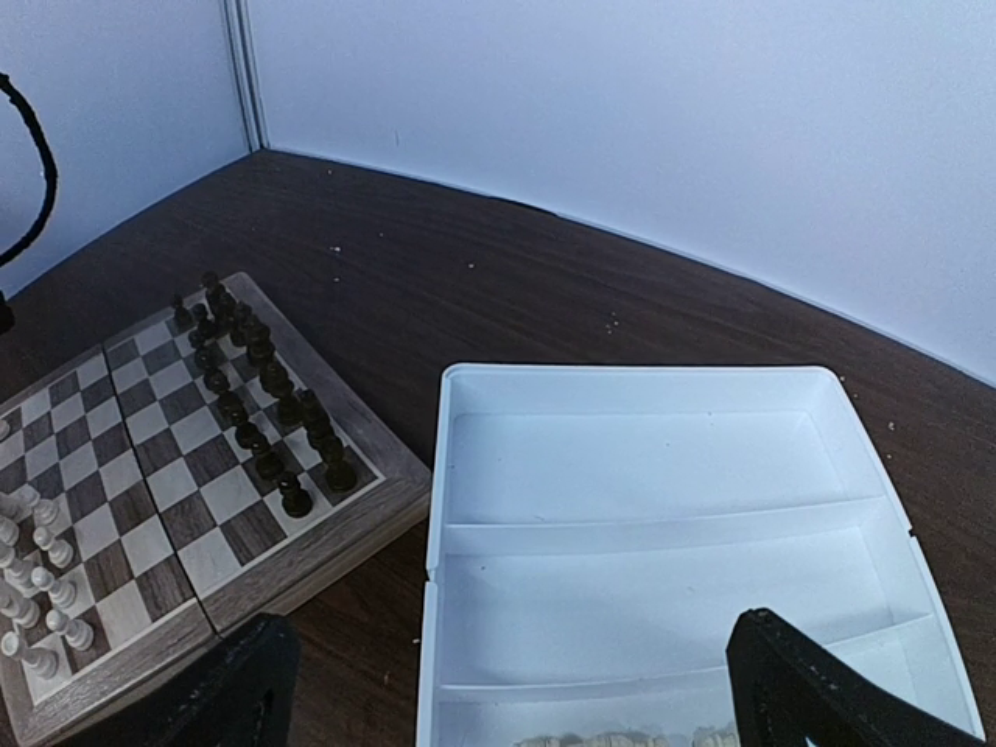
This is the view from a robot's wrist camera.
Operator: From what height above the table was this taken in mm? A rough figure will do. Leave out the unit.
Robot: 261
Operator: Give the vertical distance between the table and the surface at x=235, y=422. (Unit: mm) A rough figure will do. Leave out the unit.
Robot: 29
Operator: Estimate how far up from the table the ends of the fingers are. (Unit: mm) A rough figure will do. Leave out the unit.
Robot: 158
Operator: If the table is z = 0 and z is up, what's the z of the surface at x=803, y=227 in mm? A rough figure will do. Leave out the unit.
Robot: 61
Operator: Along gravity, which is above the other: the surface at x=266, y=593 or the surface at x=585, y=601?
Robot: surface at x=266, y=593
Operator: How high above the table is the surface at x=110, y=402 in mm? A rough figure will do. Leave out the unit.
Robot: 26
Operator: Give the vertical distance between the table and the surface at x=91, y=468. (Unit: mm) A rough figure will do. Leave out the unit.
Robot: 26
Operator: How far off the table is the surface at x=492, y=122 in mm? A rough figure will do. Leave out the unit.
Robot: 80
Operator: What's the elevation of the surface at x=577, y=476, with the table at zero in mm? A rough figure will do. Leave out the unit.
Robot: 0
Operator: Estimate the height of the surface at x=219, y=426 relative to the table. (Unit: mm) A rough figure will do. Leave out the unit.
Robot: 26
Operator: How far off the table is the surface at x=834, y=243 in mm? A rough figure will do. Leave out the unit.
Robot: 58
